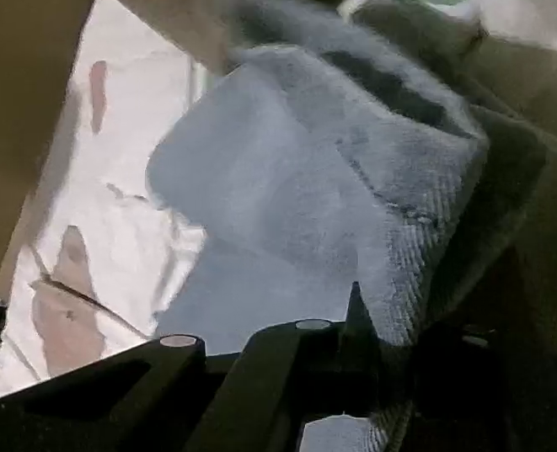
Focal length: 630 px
Compared to point x=545, y=219, how much farther from the lens is point x=81, y=329? A rough figure will do.
approx. 340 millimeters
Compared to point x=547, y=403, how much farther from the lens is point x=7, y=254? A rough figure will do.
approx. 865 millimeters
Compared to point x=465, y=53, how much farther from the lens is point x=115, y=72? A rough figure will do.
approx. 302 millimeters
Determine the distance from point x=81, y=329 to point x=465, y=53. A rough figure will do.
approx. 449 millimeters
Please tell me the depth of point x=34, y=7 as seen from the camera. A rough figure will do.
approx. 592 millimeters
Find the real distance, not the image one, between point x=115, y=72 and point x=545, y=219. A rough figure will do.
approx. 430 millimeters
